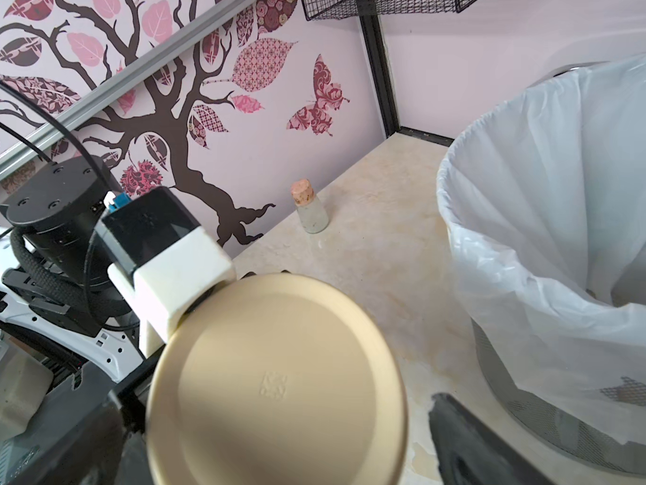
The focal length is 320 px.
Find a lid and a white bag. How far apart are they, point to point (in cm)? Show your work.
Lid: at (276, 416), depth ≈ 9.3 cm
White bag: at (590, 181), depth ≈ 32.7 cm
Offset in the image plane ≈ 34.1 cm
Depth offset = 32.7 − 9.3 = 23.4 cm
Straight-line distance = √(offset in the image plane² + depth offset²) = √(34.1² + 23.4²) = 41.4 cm
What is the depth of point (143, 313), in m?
0.126
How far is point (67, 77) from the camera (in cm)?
56.9
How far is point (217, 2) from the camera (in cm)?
61.9
